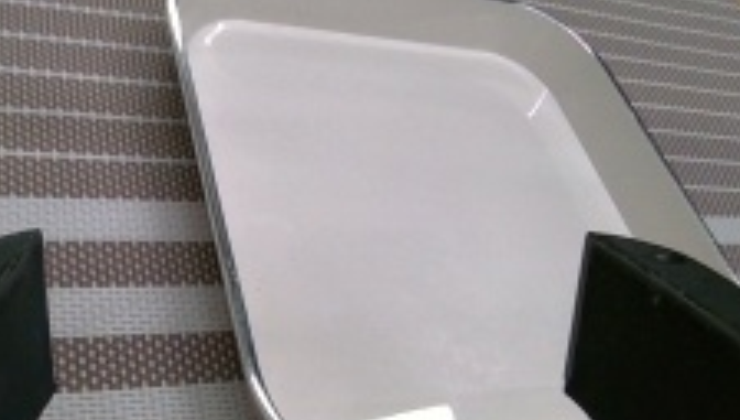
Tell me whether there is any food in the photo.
No, there is no food in view.
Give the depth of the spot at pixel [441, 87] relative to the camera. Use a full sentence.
The camera sees the spot at pixel [441, 87] at a depth of 9.5 inches.
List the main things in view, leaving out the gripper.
A white tray and a striped woven mat.
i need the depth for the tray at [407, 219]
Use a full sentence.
The depth of the tray at [407, 219] is 7.9 inches.
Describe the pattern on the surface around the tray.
Brown and white woven stripes.
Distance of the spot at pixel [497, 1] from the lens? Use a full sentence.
The photo places the spot at pixel [497, 1] at a depth of 9.9 inches.
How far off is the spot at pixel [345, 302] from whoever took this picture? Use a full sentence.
The depth of the spot at pixel [345, 302] is 6.9 inches.
